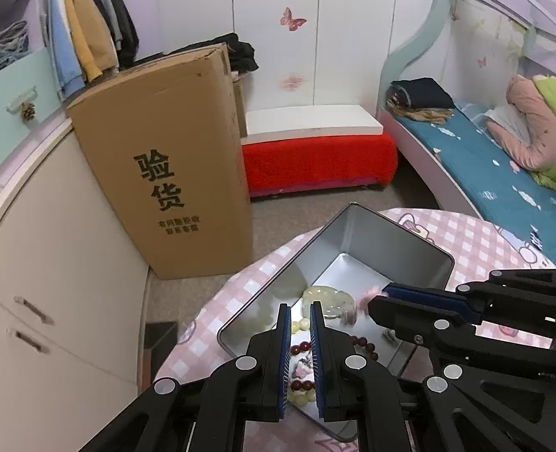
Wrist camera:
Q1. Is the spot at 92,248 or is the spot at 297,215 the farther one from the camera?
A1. spot at 297,215

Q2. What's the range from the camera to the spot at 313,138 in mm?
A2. 1117

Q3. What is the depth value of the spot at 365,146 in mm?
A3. 1133

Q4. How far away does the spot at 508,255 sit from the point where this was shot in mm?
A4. 226

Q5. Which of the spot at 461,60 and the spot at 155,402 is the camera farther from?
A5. spot at 461,60

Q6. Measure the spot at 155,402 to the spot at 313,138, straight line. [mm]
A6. 1165

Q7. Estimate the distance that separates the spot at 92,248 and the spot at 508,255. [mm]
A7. 951

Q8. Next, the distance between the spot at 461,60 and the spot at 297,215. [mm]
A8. 1440

